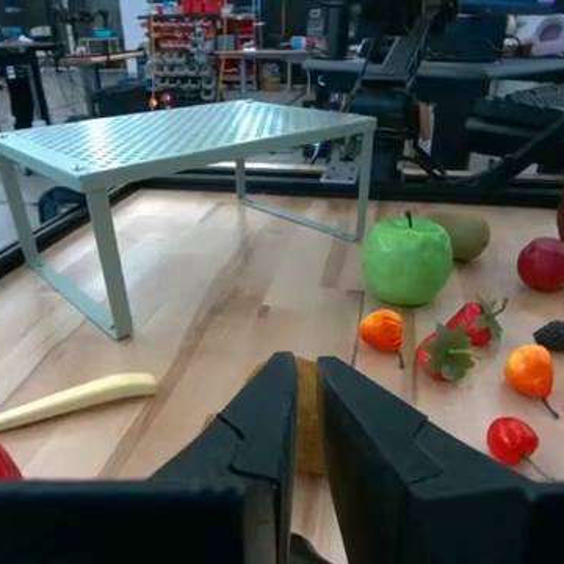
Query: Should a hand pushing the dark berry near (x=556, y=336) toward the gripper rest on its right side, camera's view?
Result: Yes
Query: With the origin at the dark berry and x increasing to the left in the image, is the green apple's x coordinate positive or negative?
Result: Positive
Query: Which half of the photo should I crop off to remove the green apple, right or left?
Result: Right
